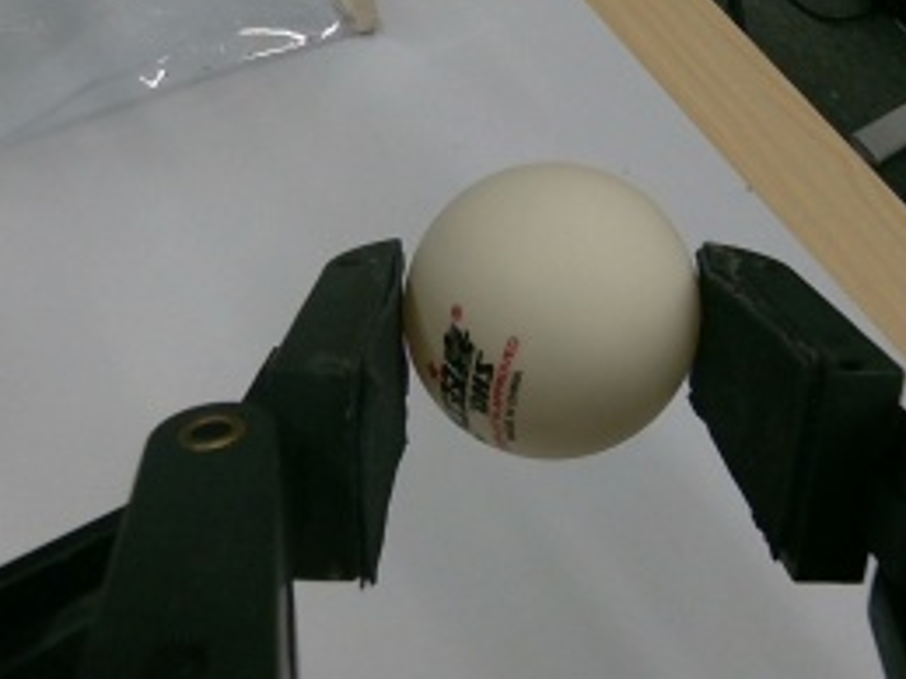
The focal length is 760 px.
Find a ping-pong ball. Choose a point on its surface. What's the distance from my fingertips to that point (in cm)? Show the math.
Where the fingertips would meet: pixel (548, 302), depth: about 11.2 cm
Ping-pong ball: pixel (554, 302), depth: about 8.3 cm
Forward = object depth - fingertip depth = 8.3 - 11.2 = -2.9 cm
Right of the fingertips: about -0.2 cm
Down from the fingertips: about -0.2 cm
Distance = sqrt(forward^2 + right^2 + down^2) = sqrt((-2.9)^2 + (-0.2)^2 + (-0.2)^2) = 2.9 cm
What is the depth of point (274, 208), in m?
0.279
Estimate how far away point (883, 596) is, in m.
0.069
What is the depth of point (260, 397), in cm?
7.2
